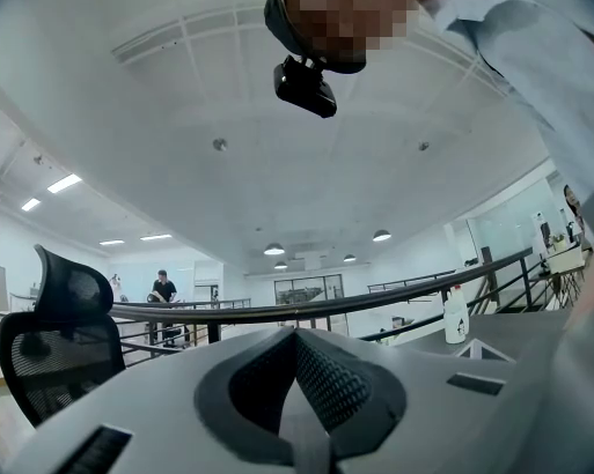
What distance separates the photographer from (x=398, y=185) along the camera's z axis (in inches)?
164.46

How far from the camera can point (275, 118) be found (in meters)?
2.373

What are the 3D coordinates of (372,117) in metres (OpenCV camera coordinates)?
(1.230, -1.974, 2.410)

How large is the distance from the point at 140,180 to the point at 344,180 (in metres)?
3.864

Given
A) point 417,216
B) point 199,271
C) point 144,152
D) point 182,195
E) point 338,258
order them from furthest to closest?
1. point 338,258
2. point 199,271
3. point 417,216
4. point 182,195
5. point 144,152

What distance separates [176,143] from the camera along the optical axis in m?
2.268

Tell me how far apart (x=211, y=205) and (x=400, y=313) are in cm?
704.6

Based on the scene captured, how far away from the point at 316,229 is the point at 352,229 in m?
1.372

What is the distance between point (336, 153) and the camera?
3166mm

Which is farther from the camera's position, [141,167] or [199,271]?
[199,271]

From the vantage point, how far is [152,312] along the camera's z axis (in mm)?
762

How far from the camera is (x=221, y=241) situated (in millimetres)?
4365

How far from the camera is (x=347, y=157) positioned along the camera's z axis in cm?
328.4

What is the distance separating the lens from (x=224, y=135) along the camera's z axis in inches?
98.71

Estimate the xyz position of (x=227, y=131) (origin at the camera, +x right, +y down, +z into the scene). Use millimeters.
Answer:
(-1109, -1697, 2441)

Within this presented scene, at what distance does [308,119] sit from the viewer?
2.451 meters

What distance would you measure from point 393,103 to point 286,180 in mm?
2538

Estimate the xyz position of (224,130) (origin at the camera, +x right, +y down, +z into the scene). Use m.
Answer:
(-1.156, -1.703, 2.407)

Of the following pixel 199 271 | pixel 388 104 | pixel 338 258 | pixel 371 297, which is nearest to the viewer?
pixel 371 297

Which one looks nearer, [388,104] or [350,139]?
[388,104]

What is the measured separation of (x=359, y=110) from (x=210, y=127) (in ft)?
7.698

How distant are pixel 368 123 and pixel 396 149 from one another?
3.233 ft

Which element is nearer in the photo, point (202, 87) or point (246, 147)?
point (202, 87)
